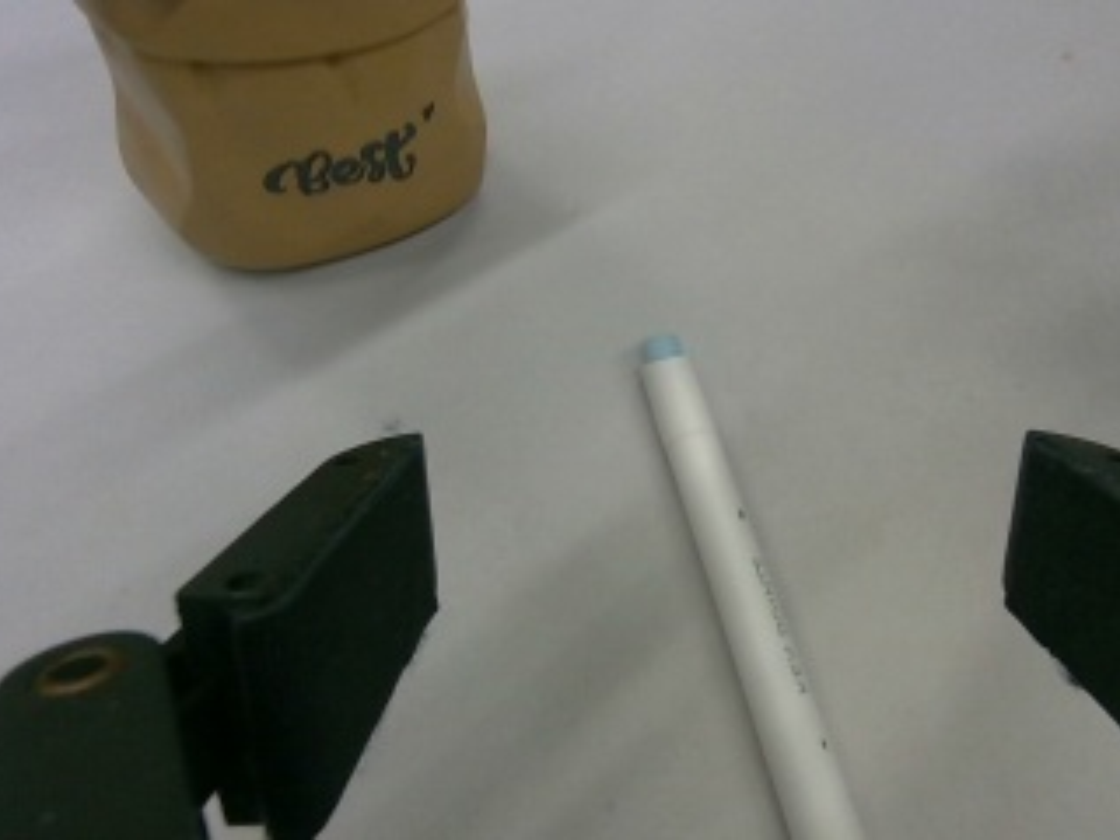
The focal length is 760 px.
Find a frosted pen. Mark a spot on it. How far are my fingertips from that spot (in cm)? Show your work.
Where the fingertips would meet: at (726, 471), depth ≈ 11.4 cm
Frosted pen: at (670, 365), depth ≈ 17.9 cm
Forward = object depth - fingertip depth = 17.9 - 11.4 = 6.5 cm
Right of the fingertips ≈ -0.8 cm
Down from the fingertips ≈ -2.0 cm
Distance = √(forward² + right² + down²) = √(6.5² + (-0.8)² + (-2.0)²) = 6.8 cm
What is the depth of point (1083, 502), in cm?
8.5
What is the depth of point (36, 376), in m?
0.17
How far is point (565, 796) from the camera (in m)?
0.14
